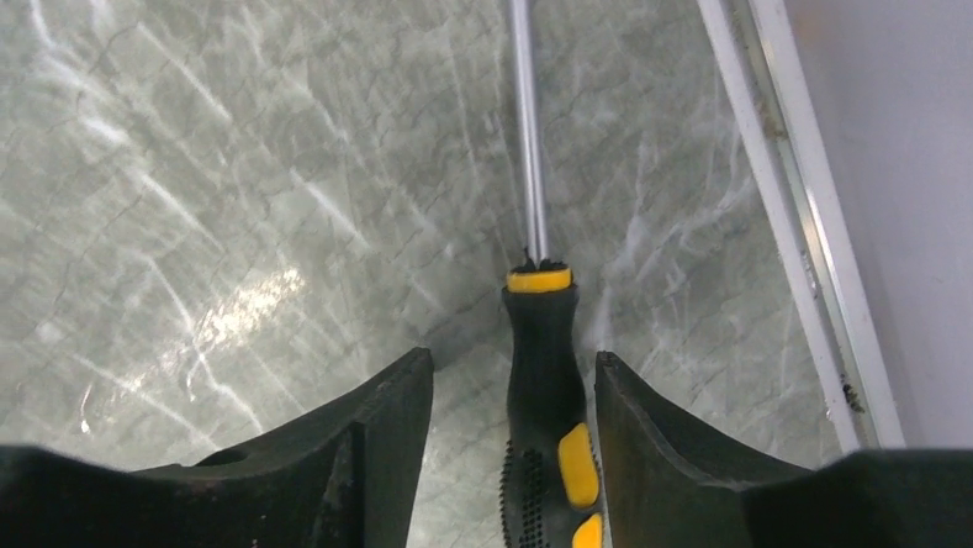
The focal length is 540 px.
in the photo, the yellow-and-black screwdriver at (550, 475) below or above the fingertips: below
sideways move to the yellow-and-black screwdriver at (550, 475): right 1 cm
